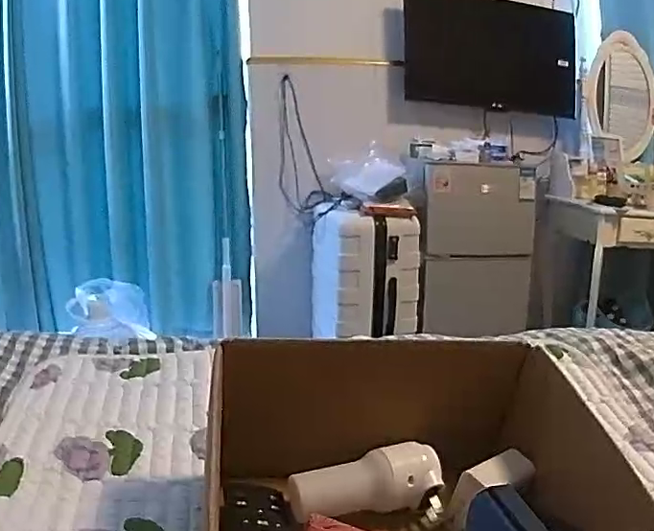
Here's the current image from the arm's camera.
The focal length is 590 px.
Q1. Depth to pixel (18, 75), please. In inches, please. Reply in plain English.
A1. Pixel (18, 75) is at a depth of 76.1in.

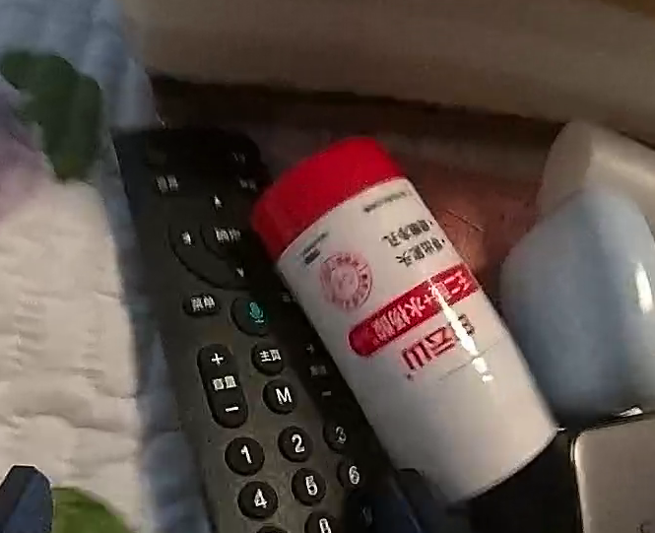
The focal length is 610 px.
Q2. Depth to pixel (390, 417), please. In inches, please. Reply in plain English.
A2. Pixel (390, 417) is at a depth of 4.6in.

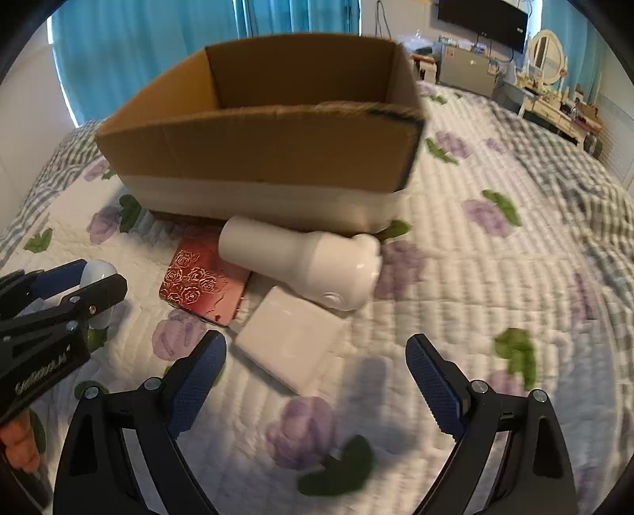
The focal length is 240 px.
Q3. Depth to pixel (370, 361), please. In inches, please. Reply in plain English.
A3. Pixel (370, 361) is at a depth of 5.3in.

